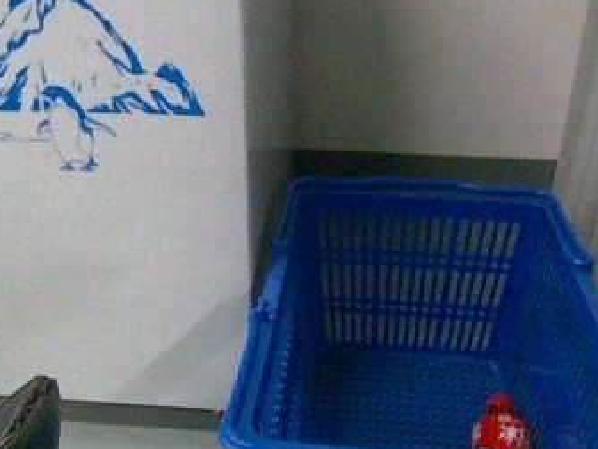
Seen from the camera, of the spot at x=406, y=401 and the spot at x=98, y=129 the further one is the spot at x=406, y=401.
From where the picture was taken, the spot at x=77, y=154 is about 65.0 centimeters away.
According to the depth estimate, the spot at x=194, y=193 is 66.5 centimeters from the camera.
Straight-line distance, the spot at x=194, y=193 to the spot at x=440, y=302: 39.7 centimeters.
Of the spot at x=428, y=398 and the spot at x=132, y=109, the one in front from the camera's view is the spot at x=132, y=109.
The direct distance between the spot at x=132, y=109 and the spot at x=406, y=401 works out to 48.8 centimeters.
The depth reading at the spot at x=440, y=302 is 91.5 centimeters.
